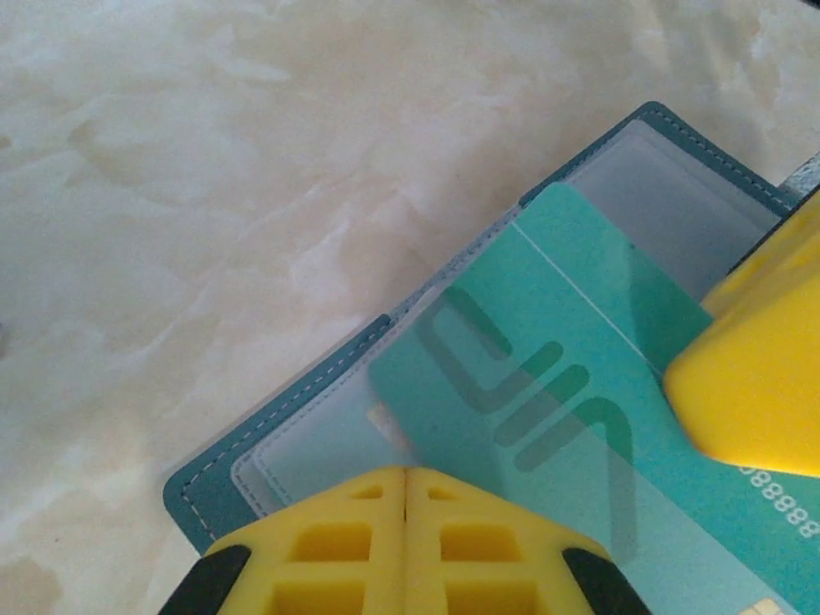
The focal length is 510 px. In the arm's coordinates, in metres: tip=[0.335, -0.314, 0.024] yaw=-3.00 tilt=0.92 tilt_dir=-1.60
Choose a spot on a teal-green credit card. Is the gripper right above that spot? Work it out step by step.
Teal-green credit card: pixel (522, 390)
Spot straight below the gripper: (395, 500)
Gap right in the picture ≈ 0.017 m
Gap up in the picture ≈ 0.016 m
Picture right, in the arm's axes = (cos(yaw), sin(yaw)) = (cos(-3.00), sin(-3.00)) = (-0.990, -0.141)
Picture up, in the arm's axes = (-sin(yaw), cos(yaw)) = (0.141, -0.990)
Move = gap right × picture right + gap up × picture up = 0.017 × (-0.990, -0.141) + 0.016 × (0.141, -0.990) = (-0.015, -0.018) m
Goal = tip + move = (0.335, -0.314) + (-0.015, -0.018) = (0.320, -0.332) m
Distance to move = √((-0.015)² + (-0.018)²) = 0.023 m
Lined up (within 0.02 m)? 0.023 ≥ 0.02, so no
